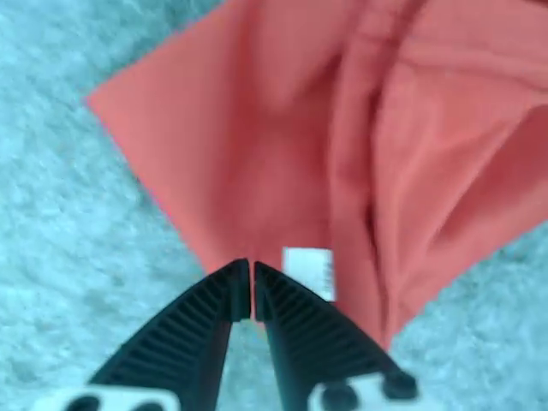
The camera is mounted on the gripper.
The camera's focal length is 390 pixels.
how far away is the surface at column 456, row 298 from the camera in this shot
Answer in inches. about 5.8 inches
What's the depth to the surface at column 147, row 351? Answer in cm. about 8.9 centimetres
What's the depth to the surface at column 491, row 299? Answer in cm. about 14.7 centimetres
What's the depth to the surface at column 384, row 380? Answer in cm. about 7.7 centimetres
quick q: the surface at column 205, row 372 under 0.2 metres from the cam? yes
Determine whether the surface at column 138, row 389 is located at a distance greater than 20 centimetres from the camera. no
